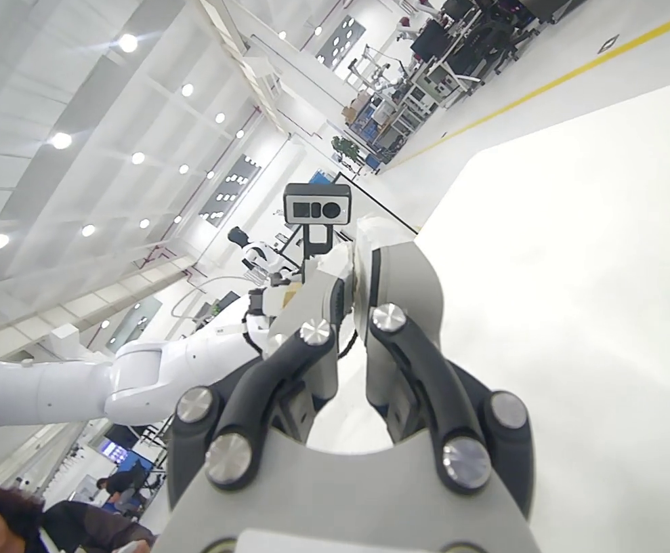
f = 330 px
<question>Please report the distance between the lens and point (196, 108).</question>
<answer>Around 469.7cm</answer>
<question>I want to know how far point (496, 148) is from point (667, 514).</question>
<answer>Around 58.2cm</answer>
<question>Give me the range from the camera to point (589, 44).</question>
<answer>Around 225.6cm</answer>
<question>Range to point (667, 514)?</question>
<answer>Around 13.9cm</answer>
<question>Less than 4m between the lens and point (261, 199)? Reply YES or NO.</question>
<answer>NO</answer>
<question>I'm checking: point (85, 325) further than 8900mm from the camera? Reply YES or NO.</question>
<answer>NO</answer>
